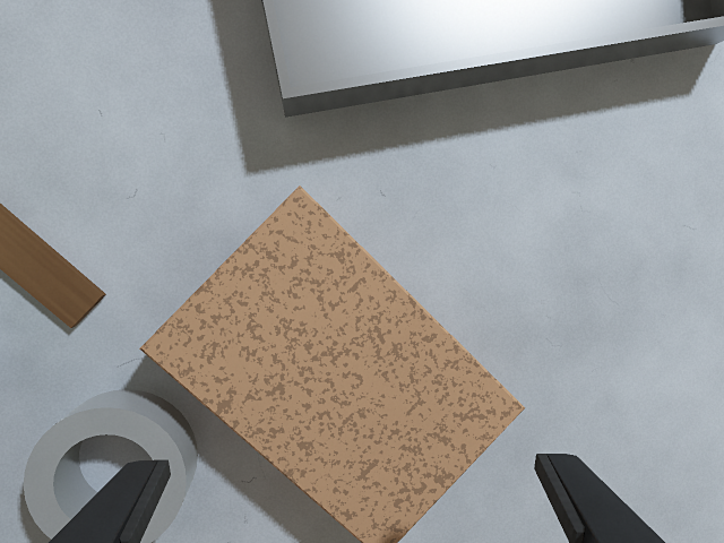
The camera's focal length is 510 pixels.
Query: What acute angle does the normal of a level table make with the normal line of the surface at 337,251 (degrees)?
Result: 0
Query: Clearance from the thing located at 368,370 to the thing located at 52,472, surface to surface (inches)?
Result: 0.6
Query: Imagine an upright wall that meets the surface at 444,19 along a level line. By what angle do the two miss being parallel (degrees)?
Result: 90
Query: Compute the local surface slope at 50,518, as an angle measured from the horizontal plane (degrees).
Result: 0
